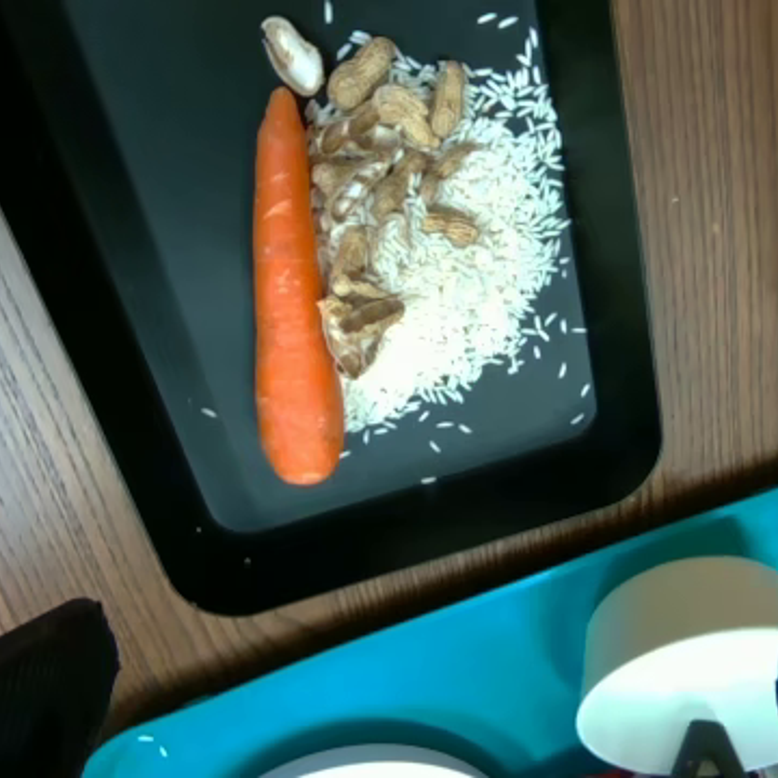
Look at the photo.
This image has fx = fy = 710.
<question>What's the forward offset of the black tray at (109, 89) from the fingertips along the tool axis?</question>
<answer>17.5 centimeters</answer>
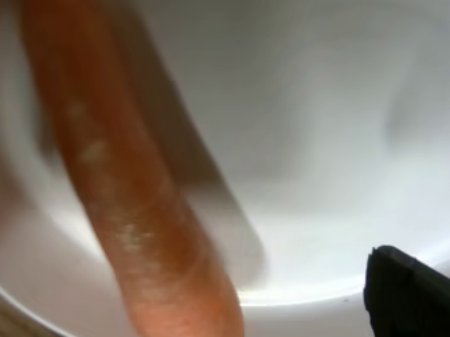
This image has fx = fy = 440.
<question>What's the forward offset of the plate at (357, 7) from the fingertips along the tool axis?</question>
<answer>2.6 centimeters</answer>
